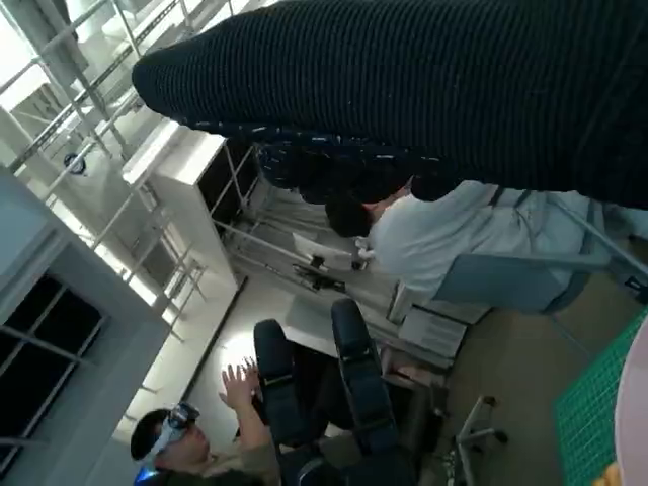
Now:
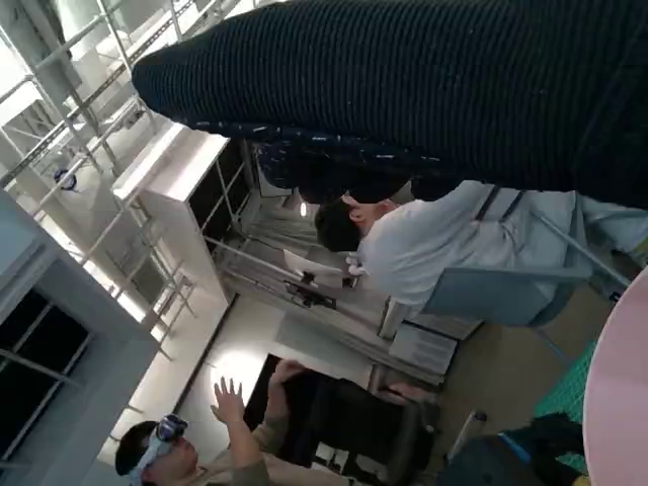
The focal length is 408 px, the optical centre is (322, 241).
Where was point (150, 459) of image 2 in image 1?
[163, 445]
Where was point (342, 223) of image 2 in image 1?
[354, 209]
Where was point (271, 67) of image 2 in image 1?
moved
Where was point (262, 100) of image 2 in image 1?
on the gripper
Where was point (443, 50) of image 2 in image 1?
on the gripper
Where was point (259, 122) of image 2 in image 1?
on the gripper
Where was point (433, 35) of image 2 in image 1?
on the gripper
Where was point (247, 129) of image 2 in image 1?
on the gripper
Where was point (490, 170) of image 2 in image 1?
on the gripper
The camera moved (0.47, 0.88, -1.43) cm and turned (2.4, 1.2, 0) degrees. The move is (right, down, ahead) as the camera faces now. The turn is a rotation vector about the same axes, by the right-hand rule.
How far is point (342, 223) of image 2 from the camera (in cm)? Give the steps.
Match in image 1: (354, 209)
Lens distortion: small
Without the rotation = (354, 209) rotated by (-2.4, -1.2, 0) degrees = (345, 226)
Shift in x = 345 − 342 = 3 px, too small to triangulate
Depth ≈ 133.2 cm
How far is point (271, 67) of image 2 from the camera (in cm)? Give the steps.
Match in image 1: it moved, so can't triangulate
Depth ≈ 7.6 cm
